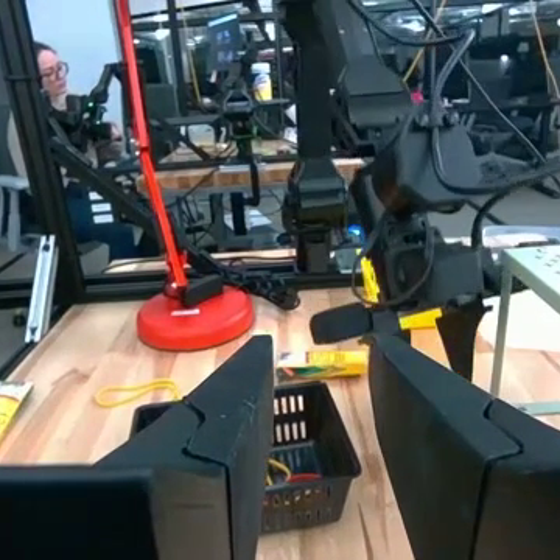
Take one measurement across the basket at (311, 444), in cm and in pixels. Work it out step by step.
Real span ≈ 11.0 cm
Edges: (307, 526), (322, 383)
Apparent span = √((322 - 307)² + (526 - 383)²) = 144 px
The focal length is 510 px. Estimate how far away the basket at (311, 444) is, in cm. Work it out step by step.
Depth = focal length × real span / apparent span = 510 × 11.0 / 144 = 39.0 cm
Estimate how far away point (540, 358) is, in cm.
52.6
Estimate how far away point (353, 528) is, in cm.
35.1
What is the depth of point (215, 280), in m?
0.659
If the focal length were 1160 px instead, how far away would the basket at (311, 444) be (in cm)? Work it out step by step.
Depth = focal length × real span / apparent span = 1160 × 11.0 / 144 = 88.6 cm
